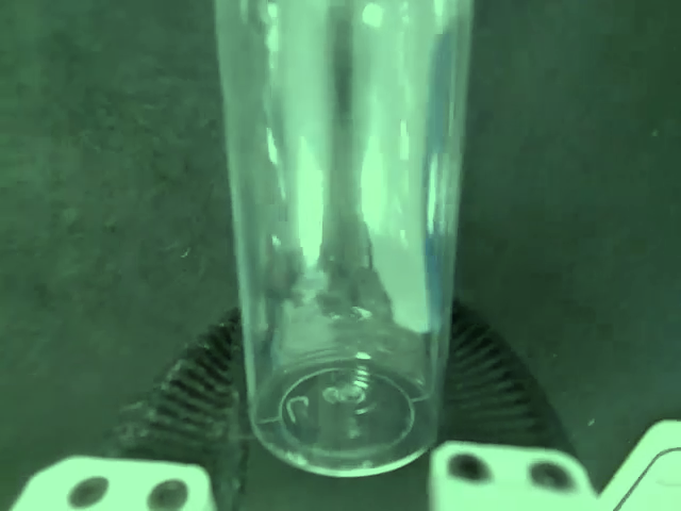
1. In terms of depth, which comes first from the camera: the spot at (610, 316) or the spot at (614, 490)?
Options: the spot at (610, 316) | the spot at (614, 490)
the spot at (610, 316)
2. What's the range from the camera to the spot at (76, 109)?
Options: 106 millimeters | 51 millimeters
106 millimeters
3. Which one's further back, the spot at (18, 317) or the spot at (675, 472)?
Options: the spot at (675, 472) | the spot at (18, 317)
the spot at (675, 472)
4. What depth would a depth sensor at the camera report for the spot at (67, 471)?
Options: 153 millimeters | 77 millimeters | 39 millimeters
77 millimeters
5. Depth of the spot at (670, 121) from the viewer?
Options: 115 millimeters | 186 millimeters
115 millimeters
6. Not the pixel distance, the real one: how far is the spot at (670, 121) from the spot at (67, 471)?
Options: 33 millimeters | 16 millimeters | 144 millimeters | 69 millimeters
144 millimeters
